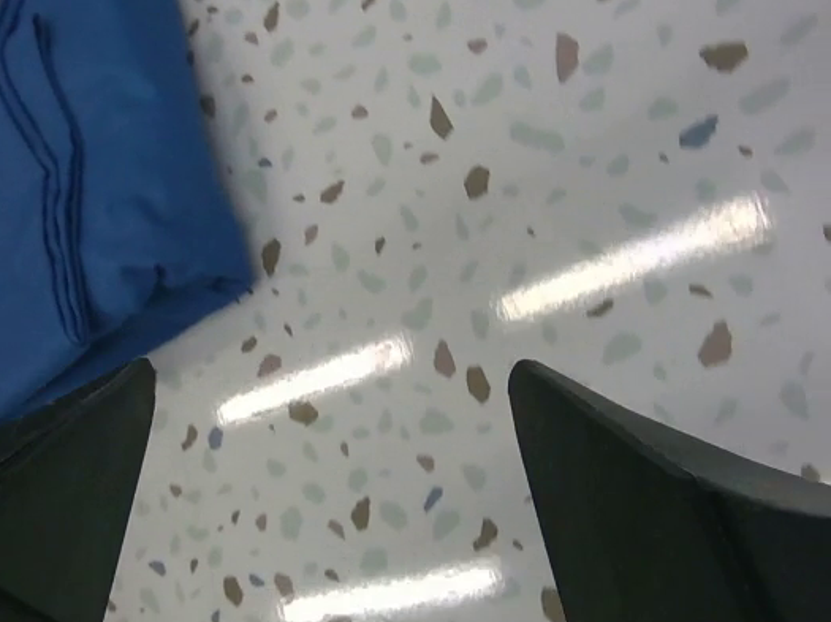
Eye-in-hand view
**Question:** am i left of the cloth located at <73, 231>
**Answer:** No.

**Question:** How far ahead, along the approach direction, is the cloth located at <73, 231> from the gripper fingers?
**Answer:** 19.2 centimeters.

